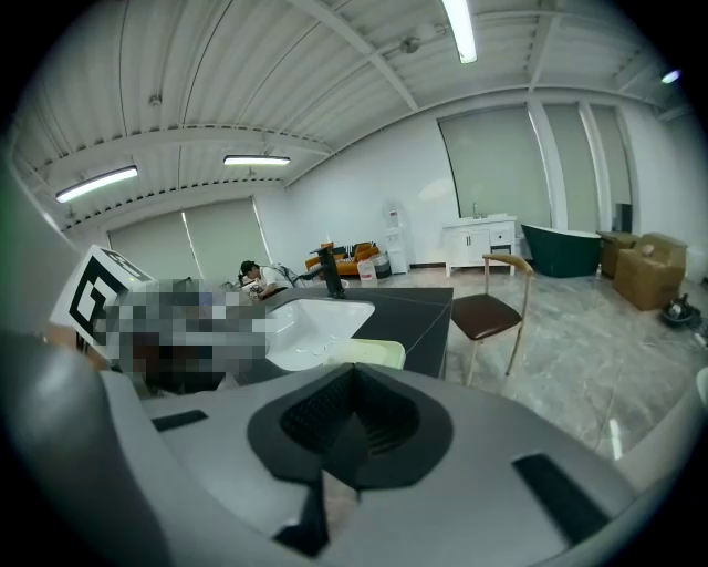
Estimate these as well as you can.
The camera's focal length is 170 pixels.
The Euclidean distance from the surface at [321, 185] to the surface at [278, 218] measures 145 cm.
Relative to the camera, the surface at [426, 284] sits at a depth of 220 cm.
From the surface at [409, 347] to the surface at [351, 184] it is 343 cm.
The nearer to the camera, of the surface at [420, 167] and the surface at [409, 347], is the surface at [409, 347].
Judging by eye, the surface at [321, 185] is 344 cm from the camera.
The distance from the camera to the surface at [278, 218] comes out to 397 cm.
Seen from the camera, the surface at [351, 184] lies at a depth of 304 cm.
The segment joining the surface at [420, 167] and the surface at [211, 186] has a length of 412 cm.
